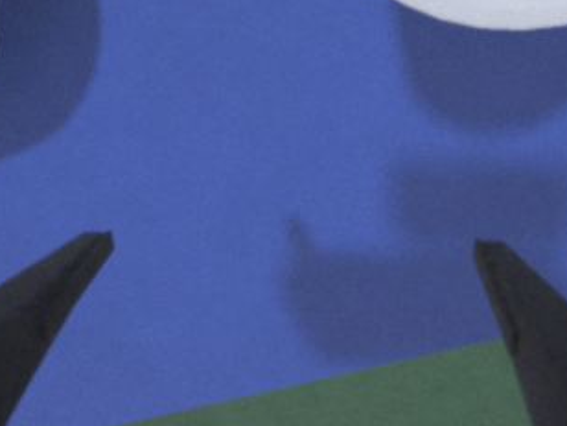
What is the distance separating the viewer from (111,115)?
0.744 ft

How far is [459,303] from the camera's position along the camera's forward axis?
28.8 centimetres

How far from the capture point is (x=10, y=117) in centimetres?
23.3

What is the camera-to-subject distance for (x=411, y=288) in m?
0.283

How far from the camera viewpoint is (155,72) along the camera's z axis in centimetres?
21.1

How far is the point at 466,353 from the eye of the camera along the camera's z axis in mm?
1386

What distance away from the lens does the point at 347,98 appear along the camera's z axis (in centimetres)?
21.0

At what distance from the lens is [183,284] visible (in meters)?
0.297
